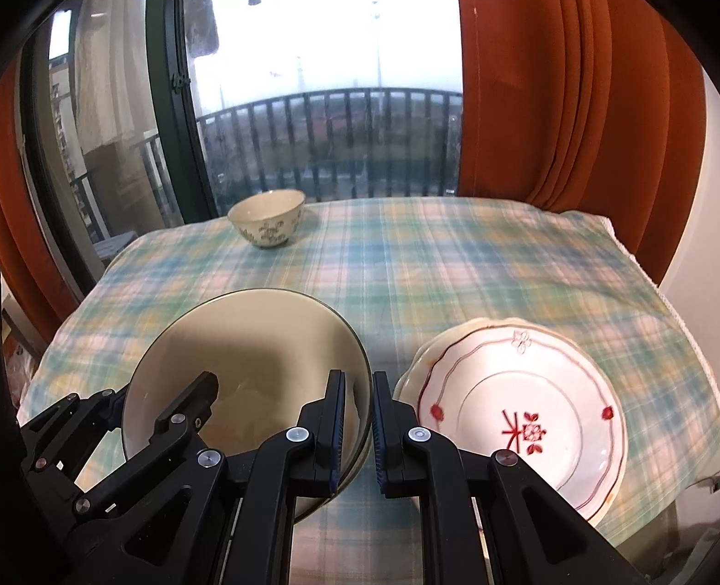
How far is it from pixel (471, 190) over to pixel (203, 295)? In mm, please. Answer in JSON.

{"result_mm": 558}

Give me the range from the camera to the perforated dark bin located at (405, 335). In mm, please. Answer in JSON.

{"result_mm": null}

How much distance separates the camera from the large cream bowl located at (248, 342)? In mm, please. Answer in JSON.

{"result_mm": 161}

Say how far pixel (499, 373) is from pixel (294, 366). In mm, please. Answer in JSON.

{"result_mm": 167}

